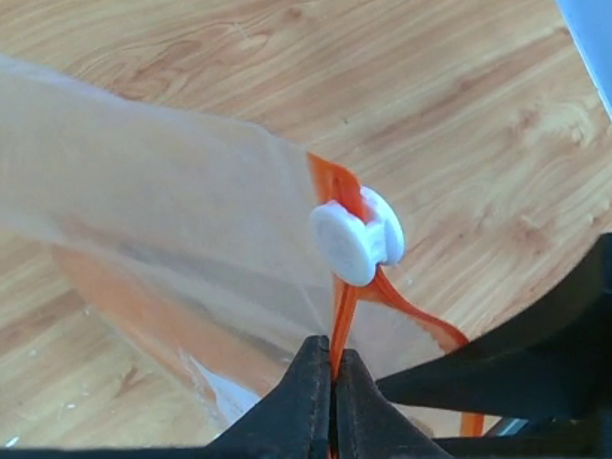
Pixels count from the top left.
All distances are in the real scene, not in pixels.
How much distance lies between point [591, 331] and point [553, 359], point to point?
0.020 m
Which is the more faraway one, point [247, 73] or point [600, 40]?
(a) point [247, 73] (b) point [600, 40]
b
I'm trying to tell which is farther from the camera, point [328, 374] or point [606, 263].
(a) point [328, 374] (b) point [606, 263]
b
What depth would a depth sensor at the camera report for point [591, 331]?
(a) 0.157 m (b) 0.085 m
a
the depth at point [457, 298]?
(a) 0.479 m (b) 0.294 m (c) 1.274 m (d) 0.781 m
a
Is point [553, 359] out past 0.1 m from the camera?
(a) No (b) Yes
b
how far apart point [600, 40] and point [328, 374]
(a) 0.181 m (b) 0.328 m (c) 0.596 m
c
